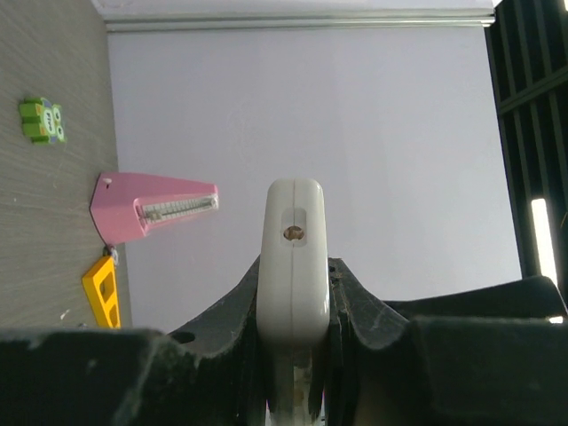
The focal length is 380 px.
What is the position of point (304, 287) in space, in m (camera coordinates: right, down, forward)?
(0.005, 0.017, 0.087)

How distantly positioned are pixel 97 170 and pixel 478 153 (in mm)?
860

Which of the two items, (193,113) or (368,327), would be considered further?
(193,113)

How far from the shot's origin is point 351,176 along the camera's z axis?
900mm

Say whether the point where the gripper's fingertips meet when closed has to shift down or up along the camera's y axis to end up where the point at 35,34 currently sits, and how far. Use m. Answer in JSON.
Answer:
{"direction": "up", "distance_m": 0.253}

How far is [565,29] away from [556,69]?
0.20 metres

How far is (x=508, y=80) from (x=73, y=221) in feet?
8.75

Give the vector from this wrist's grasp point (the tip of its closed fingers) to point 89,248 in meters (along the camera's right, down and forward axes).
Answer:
(-0.308, 0.037, 0.464)

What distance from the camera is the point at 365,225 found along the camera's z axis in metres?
0.90

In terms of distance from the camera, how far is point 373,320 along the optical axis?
82 mm

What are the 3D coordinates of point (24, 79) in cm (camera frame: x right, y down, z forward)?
(-31.0, -16.0, 47.6)

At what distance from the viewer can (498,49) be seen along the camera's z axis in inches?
95.89

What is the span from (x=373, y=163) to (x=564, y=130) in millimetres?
1765

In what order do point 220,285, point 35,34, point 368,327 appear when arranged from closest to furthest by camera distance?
point 368,327, point 35,34, point 220,285

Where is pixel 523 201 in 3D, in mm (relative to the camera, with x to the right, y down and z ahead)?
(1582, -74, 2422)

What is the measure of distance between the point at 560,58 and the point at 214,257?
87.79 inches

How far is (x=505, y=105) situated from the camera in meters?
2.39

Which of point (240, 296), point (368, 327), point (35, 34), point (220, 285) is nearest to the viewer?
point (368, 327)

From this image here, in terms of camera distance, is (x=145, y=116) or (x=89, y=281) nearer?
(x=89, y=281)

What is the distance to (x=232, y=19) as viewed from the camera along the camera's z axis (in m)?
0.88

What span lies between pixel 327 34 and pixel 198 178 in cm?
46.5

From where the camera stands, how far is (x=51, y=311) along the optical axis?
1.562ft

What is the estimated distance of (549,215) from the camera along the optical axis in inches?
86.16

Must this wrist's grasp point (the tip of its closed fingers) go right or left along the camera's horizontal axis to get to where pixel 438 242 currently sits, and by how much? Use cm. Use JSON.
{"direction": "right", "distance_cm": 37.2}

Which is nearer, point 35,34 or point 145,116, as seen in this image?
point 35,34

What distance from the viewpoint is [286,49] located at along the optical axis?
0.91 m

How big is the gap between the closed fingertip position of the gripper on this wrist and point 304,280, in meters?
0.06
